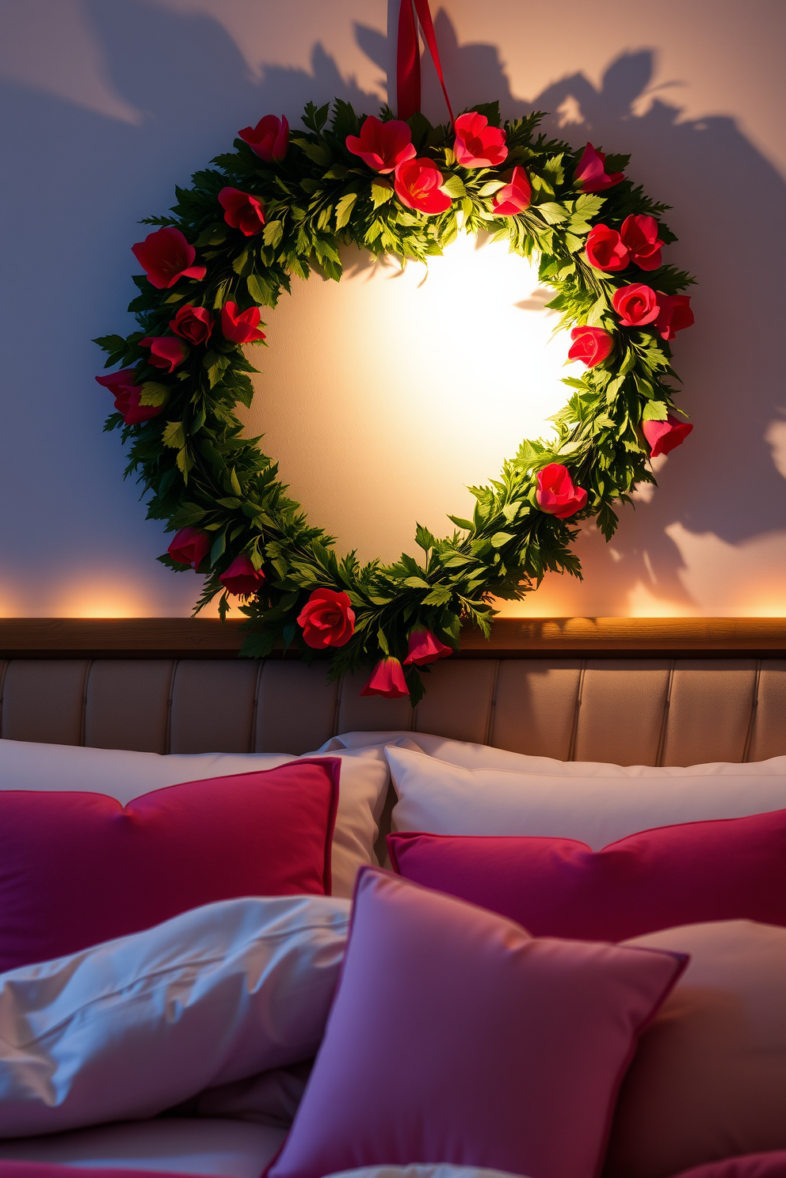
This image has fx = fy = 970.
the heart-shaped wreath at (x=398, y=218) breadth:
0.742 m
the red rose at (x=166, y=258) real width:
0.090 m
